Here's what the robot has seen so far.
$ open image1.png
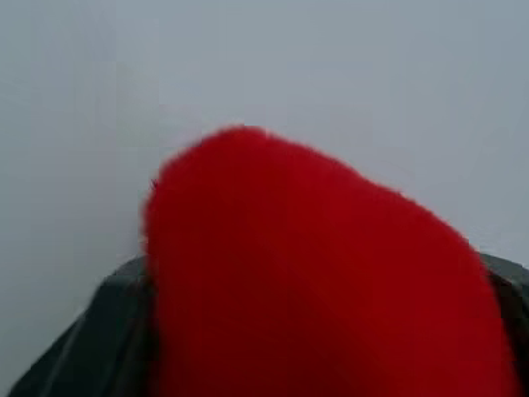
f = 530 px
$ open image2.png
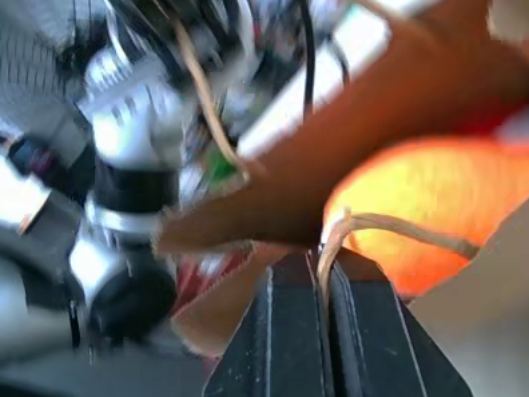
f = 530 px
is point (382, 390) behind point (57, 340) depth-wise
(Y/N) N
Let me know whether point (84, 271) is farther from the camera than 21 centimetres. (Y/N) Y
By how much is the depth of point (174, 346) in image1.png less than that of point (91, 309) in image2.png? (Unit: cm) 25.9 centimetres
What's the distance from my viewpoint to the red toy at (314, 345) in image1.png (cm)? 6.1 centimetres
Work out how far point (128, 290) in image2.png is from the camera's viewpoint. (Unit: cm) 33.0 centimetres
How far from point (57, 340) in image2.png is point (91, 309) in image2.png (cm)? 4.6 centimetres
